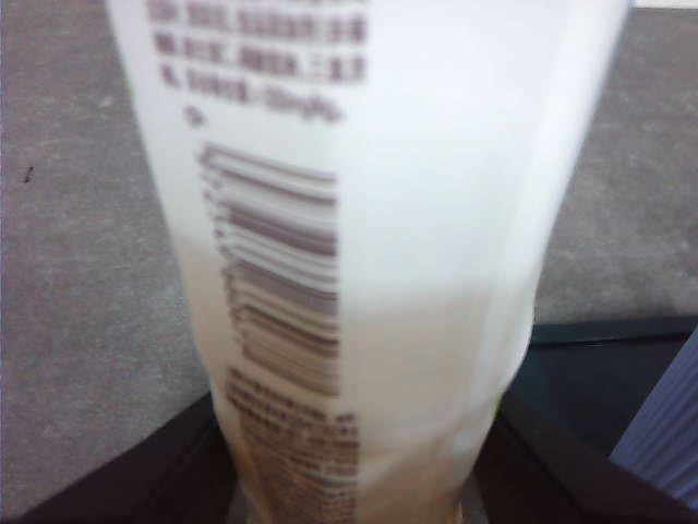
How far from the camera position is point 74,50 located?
381 millimetres

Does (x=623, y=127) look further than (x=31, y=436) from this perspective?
Yes

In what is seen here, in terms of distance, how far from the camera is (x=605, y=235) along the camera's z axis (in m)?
0.28

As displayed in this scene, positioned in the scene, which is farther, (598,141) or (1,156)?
(598,141)

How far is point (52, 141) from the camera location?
30.0 cm

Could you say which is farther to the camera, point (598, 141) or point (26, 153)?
point (598, 141)

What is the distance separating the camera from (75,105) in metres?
0.33

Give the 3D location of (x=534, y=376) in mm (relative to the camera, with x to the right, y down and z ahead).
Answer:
(75, 48, 209)

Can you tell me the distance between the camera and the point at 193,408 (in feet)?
0.33

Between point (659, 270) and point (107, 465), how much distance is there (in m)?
0.28

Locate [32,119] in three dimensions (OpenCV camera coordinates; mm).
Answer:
(-205, -91, 314)

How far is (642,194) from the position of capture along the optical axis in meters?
0.31

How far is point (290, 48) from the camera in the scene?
40 millimetres

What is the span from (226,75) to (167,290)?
0.20 m

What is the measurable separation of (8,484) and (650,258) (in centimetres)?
30.9

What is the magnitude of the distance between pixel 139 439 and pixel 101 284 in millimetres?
82

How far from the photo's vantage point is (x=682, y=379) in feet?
0.43

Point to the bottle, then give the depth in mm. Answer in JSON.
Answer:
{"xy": [360, 273], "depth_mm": 53}
